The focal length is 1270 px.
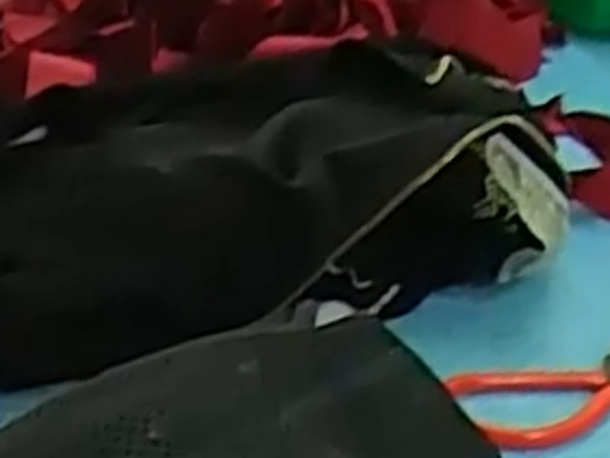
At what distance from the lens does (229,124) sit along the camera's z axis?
579mm

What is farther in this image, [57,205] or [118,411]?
[57,205]

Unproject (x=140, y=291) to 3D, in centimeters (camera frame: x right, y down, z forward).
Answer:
(-7.1, 2.7, 54.6)

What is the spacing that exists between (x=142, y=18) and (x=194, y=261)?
0.832ft

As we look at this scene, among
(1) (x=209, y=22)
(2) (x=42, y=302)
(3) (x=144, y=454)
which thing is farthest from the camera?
(1) (x=209, y=22)

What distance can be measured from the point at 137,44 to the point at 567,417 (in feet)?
1.15

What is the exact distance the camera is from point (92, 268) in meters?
0.54

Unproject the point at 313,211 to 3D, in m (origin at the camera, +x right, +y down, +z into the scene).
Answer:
(0.004, -0.008, 0.561)

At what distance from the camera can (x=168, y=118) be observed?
586mm

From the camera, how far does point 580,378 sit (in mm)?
578

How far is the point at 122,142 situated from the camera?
0.57m

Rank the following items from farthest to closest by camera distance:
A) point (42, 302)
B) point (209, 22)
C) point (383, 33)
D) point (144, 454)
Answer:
point (209, 22) > point (383, 33) > point (42, 302) > point (144, 454)

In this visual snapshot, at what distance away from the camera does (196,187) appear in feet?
1.83

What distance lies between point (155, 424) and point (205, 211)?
183 mm

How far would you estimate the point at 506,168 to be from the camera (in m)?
0.61

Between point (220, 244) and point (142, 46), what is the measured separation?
0.25 m

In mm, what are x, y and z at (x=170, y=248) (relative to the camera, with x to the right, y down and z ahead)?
(-59, 9, 552)

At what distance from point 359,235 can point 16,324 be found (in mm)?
155

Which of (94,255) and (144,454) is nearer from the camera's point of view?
(144,454)

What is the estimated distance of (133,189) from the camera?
0.56 m

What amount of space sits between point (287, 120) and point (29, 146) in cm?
12.1

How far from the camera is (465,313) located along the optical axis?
2.012ft

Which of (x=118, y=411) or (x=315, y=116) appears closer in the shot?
(x=118, y=411)
